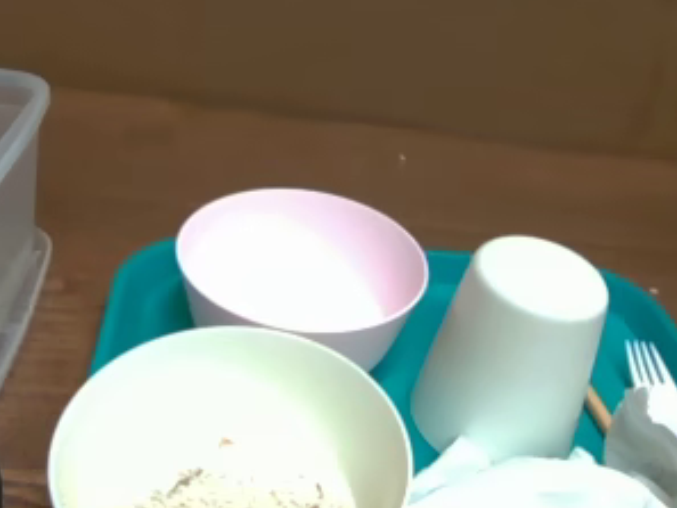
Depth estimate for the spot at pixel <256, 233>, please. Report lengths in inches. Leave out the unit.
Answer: 15.4
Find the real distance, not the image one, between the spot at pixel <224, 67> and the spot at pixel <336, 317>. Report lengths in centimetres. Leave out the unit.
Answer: 29.2
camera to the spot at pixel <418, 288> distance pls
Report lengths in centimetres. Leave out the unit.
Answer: 35.3
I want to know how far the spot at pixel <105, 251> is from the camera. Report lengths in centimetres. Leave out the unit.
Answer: 41.7
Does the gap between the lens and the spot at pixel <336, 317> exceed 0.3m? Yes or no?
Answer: yes
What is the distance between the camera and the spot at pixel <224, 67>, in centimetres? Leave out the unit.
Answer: 59.5
